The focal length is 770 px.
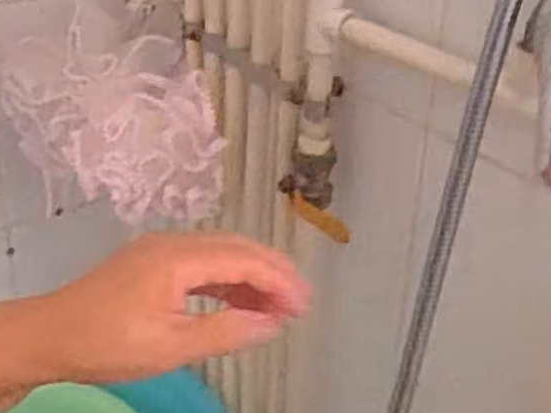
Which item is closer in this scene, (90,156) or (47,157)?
(90,156)

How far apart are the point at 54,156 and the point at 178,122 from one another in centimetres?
17.6

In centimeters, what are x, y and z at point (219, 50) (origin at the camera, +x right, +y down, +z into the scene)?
(-5.8, -15.9, 77.0)

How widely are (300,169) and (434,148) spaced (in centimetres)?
12.0

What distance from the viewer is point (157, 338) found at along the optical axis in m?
0.381

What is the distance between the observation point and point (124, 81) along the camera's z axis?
2.537 ft

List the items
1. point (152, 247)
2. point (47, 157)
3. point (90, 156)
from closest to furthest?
point (152, 247)
point (90, 156)
point (47, 157)

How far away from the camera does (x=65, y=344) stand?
0.384 m

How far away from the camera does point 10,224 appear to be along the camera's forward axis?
1.003 meters

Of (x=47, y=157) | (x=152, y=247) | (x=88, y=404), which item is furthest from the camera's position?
(x=88, y=404)

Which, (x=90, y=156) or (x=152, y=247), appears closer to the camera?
(x=152, y=247)

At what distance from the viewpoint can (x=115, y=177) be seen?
737 mm

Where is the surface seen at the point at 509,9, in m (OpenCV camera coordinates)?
(0.129, -0.110, 0.424)

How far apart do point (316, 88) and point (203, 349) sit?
11.89 inches

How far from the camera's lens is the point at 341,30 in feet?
1.966

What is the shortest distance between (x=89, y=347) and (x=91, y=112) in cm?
47.4

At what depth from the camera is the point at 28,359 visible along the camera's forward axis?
1.273 feet

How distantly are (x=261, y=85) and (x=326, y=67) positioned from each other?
0.305 ft

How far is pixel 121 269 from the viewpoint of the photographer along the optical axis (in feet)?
1.319

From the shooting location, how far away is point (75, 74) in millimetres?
799

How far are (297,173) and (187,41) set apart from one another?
0.667ft

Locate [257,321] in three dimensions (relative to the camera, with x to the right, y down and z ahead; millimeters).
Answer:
(-10, 59, 415)
